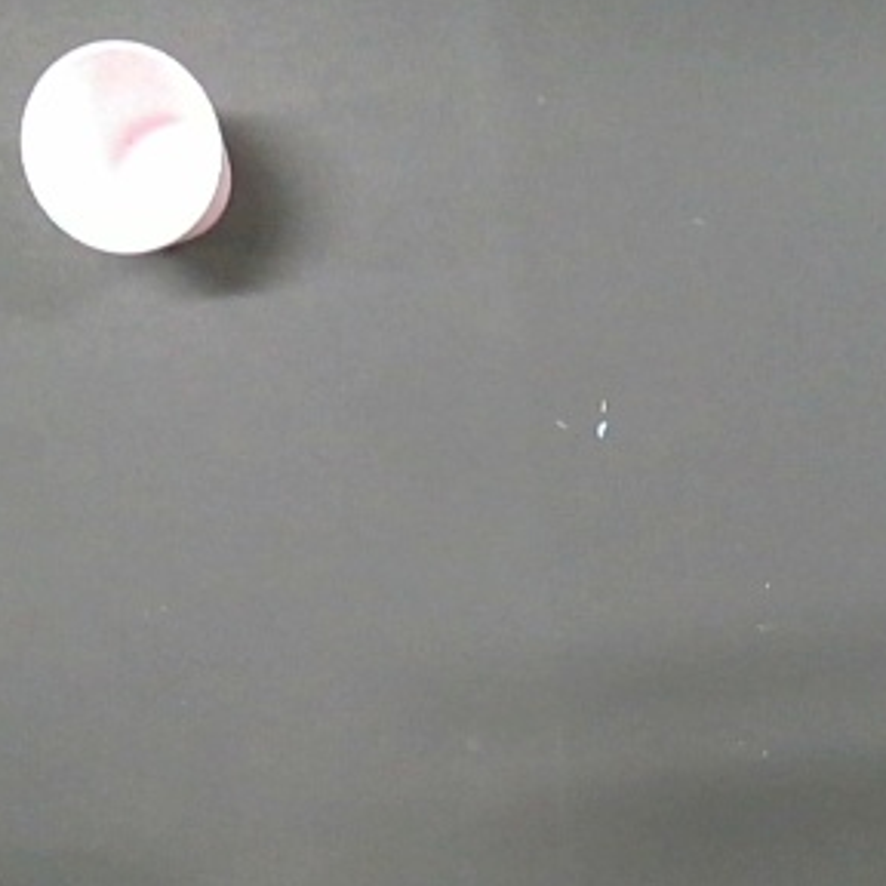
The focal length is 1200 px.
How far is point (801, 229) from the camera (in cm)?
54.8
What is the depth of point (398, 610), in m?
0.578
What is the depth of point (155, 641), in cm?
57.7
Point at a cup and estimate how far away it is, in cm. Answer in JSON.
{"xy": [124, 158], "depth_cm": 52.0}
